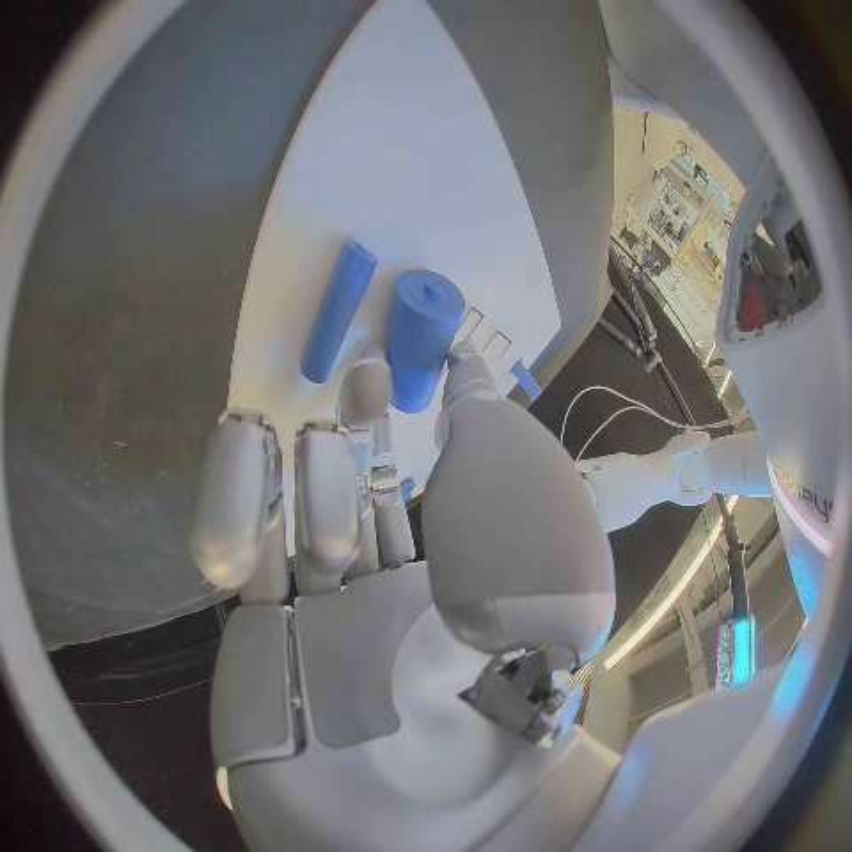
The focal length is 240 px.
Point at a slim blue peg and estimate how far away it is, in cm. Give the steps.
Pixel: (339, 311)
Opposite edges: (310, 381), (362, 247)
Size in pixels = sqrt((362 - 310)^2 + (381 - 247)^2) = 144 px
True size: about 4.9 cm
Distance from the camera = focal length * true size / size in pixels = 240 * 4.9 / 144 = 8.2 cm
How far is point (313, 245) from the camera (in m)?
0.074
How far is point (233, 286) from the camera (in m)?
0.067
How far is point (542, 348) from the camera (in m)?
0.340
